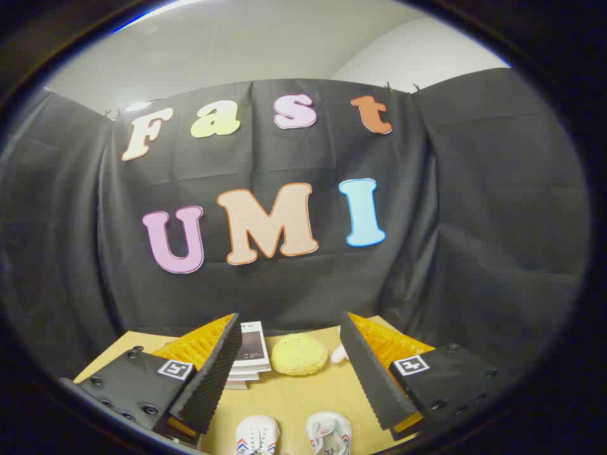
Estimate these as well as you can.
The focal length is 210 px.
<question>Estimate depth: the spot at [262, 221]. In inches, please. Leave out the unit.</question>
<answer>31.8</answer>
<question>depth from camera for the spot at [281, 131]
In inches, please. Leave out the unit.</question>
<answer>32.3</answer>
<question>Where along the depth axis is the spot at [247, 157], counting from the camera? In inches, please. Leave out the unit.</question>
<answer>31.4</answer>
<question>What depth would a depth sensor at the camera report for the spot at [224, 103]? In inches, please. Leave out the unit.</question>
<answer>30.6</answer>
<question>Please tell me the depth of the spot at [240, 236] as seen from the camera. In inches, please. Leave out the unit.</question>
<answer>31.3</answer>
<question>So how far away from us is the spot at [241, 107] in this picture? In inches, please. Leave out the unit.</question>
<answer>31.2</answer>
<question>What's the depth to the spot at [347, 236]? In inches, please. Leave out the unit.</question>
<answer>33.9</answer>
